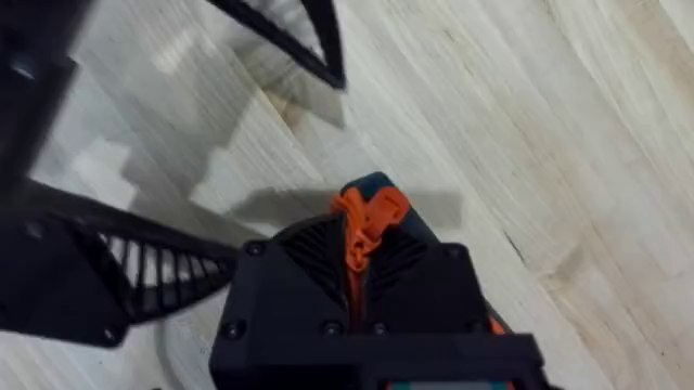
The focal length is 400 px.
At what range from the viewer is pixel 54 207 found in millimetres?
134

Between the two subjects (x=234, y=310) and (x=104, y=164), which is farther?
(x=104, y=164)

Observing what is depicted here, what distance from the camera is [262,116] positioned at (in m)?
0.29

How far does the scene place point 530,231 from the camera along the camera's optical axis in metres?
0.32

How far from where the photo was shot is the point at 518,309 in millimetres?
316

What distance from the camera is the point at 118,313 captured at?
0.475 feet

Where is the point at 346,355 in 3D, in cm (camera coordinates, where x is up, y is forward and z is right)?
(-4.6, 11.0, -0.1)

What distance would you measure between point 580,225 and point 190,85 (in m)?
0.32

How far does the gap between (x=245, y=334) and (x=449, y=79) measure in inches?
10.03

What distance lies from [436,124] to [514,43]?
94 millimetres

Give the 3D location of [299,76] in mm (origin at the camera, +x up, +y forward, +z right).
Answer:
(85, 297, -39)

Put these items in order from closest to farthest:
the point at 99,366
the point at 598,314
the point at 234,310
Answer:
the point at 234,310 < the point at 99,366 < the point at 598,314

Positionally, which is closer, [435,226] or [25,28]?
[25,28]

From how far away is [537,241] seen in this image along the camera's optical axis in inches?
12.58

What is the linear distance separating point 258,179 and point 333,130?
2.62 inches

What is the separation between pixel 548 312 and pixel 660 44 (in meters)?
0.25

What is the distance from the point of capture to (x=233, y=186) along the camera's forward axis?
28.9 centimetres

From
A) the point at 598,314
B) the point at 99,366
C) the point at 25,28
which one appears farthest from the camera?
the point at 598,314

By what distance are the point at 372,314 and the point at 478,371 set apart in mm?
37

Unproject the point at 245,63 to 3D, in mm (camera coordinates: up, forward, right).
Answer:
(93, 292, -78)

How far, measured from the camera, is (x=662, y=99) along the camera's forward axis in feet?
1.11

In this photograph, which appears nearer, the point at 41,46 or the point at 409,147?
the point at 41,46

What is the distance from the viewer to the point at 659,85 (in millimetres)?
338
